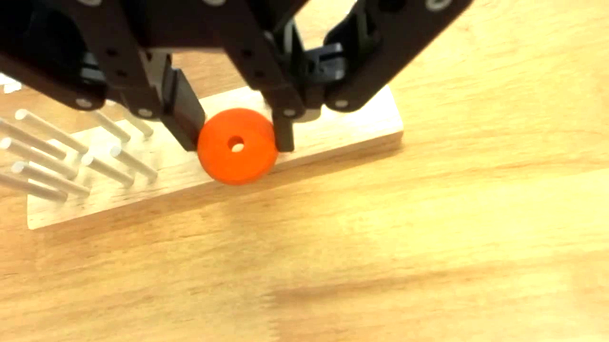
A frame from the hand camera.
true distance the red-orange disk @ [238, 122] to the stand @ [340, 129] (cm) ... 6
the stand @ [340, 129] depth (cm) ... 19
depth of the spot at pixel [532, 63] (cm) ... 20
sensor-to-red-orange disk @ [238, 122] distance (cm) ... 16
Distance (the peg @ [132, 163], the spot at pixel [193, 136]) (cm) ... 5
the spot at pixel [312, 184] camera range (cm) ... 19
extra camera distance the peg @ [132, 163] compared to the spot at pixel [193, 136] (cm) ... 3
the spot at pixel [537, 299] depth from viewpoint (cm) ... 16
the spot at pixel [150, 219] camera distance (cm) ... 20
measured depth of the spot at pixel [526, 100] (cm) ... 20
